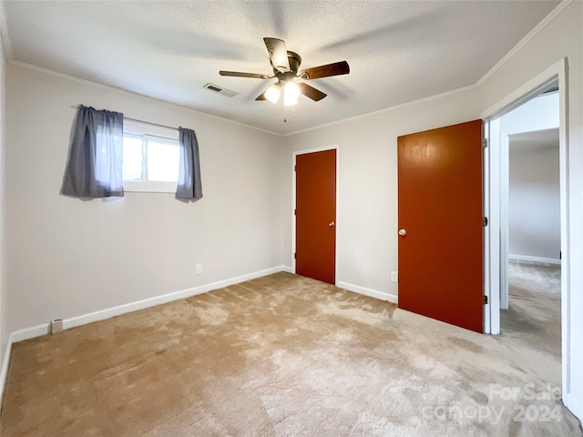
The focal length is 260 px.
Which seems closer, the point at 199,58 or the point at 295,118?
the point at 199,58

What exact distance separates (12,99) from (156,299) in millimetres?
2330

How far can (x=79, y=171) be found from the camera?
2523 mm

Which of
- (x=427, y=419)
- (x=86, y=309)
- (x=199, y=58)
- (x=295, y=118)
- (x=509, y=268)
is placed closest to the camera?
(x=427, y=419)

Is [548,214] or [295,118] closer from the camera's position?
[295,118]

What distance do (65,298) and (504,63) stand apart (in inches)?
178

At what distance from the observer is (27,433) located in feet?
4.48

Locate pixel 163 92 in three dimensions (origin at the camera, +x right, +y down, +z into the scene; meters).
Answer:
(-1.41, -1.39, 2.83)

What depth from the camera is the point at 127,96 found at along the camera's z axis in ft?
9.32

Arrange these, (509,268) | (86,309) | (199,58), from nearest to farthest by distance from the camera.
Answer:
(199,58) → (86,309) → (509,268)

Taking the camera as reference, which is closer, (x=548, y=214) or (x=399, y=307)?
(x=399, y=307)

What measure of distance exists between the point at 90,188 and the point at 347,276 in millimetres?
3279

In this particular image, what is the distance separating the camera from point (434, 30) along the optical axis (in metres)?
1.79

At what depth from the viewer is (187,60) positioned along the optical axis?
217cm

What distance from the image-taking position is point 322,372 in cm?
188

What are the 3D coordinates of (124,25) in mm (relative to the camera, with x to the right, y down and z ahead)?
(-1136, -1315, 1742)

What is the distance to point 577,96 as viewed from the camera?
4.73 ft

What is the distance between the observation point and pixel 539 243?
18.1 feet

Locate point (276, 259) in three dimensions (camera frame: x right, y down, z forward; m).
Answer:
(-0.27, 0.73, 4.61)

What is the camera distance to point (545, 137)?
4.67 meters

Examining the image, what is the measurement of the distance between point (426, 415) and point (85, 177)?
3.41 meters

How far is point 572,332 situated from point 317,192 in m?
3.06

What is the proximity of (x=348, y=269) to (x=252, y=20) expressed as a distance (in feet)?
10.1
